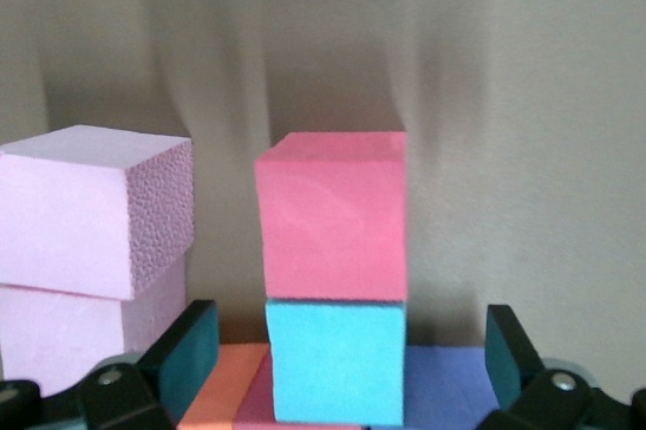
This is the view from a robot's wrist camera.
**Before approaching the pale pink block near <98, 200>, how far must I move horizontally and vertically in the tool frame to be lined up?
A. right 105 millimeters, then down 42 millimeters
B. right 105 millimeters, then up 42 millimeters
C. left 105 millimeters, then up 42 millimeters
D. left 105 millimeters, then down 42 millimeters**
C.

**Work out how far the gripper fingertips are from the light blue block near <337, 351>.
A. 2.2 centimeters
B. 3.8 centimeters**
B.

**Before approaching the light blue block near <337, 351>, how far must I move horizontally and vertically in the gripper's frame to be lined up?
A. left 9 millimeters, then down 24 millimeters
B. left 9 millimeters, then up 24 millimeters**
A.

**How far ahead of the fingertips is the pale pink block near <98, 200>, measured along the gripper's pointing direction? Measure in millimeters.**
24 millimeters

